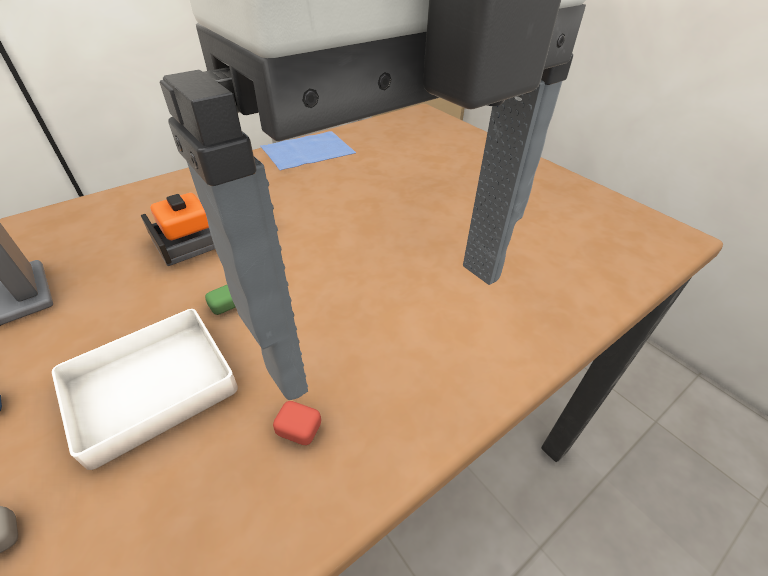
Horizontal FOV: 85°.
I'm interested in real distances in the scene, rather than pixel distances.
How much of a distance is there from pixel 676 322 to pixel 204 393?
63.85 inches

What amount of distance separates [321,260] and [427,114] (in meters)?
0.65

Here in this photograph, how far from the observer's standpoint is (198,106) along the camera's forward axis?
0.10m

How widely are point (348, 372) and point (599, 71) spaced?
139.0 centimetres

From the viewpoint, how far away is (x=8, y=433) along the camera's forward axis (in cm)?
44.6

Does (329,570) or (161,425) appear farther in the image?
(161,425)

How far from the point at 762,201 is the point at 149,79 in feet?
6.90

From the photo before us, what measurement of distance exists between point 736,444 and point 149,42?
244.3 centimetres

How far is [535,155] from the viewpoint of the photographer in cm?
20.9

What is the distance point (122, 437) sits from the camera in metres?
0.42

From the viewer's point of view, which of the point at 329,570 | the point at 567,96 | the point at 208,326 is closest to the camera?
the point at 329,570

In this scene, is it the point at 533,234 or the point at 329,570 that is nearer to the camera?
the point at 329,570

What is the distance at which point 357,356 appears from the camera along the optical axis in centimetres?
53.0

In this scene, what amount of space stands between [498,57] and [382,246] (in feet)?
1.92

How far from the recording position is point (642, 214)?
30.80 inches

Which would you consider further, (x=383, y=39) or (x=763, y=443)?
(x=763, y=443)

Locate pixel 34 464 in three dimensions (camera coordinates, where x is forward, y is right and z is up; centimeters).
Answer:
(42.3, -35.4, -17.9)

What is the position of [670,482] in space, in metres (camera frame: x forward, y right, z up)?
(1.215, 0.833, -0.565)

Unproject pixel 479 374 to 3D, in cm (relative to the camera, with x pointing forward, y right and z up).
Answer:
(51.4, 11.7, -10.6)

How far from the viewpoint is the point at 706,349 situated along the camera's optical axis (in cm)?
145.0

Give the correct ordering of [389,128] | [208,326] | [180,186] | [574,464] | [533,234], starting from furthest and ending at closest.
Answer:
1. [574,464]
2. [389,128]
3. [180,186]
4. [533,234]
5. [208,326]

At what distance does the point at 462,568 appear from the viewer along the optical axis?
1.05 metres

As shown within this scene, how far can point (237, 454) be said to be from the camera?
435mm
